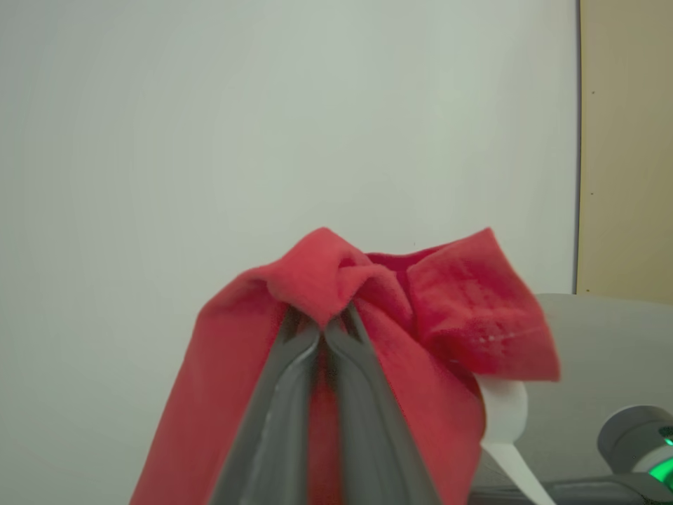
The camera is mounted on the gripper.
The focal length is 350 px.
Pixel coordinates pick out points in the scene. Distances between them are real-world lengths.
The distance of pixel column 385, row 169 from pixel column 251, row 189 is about 0.311 m.
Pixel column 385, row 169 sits 0.735 m from the camera.
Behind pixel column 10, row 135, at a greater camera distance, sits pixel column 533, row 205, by 0.753 m.
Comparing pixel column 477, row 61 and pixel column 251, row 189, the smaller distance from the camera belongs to pixel column 251, row 189.
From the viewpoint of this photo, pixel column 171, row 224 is 0.486 m away.
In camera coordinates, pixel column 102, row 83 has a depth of 0.421 m.
